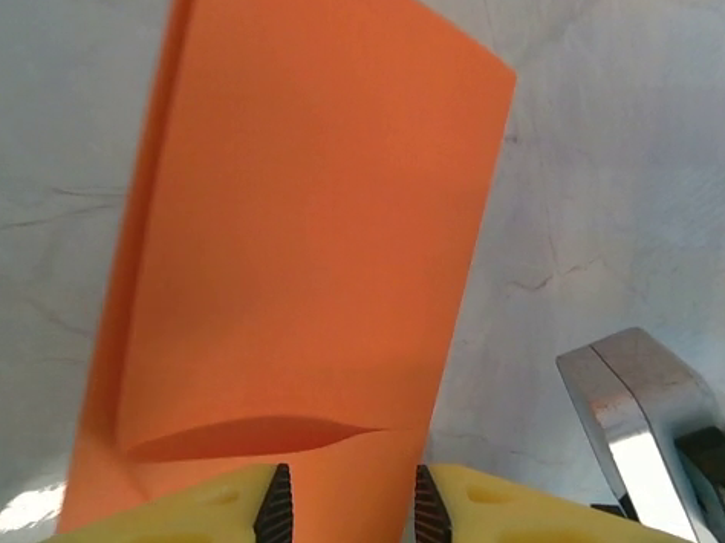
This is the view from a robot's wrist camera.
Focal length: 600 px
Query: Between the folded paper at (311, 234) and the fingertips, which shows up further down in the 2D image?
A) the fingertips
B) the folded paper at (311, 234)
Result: A)
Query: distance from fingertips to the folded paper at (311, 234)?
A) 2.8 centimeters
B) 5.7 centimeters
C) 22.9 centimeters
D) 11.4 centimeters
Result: B)
